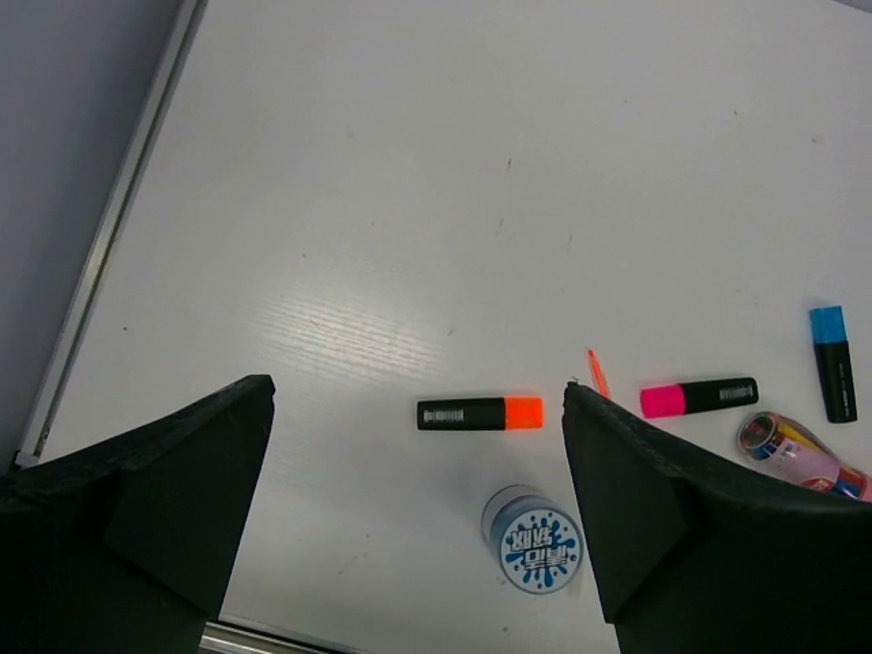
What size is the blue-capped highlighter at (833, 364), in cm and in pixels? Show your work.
Actual size ≈ 10.5 cm
Edge pixels: (825, 307), (842, 423)
Apparent size = sqrt((842 - 825)^2 + (423 - 307)^2) = 117 px
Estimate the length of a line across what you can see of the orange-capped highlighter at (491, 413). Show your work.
Actual size ≈ 10.4 cm
Edge pixels: (417, 416), (542, 412)
Apparent size = sqrt((542 - 417)^2 + (416 - 412)^2) = 125 px
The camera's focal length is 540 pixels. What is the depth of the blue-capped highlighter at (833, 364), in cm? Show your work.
Depth = focal length * actual size / apparent size = 540 * 10.5 / 117 = 48.5 cm
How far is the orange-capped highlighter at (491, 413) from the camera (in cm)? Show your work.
Depth = focal length * actual size / apparent size = 540 * 10.4 / 125 = 44.9 cm
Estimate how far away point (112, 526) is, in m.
0.078
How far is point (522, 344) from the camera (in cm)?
46.4
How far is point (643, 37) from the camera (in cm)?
49.9
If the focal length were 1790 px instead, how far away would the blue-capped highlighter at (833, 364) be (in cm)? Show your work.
Depth = focal length * actual size / apparent size = 1790 * 10.5 / 117 = 160.6 cm
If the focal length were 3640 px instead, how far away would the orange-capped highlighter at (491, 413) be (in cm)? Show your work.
Depth = focal length * actual size / apparent size = 3640 * 10.4 / 125 = 302.8 cm
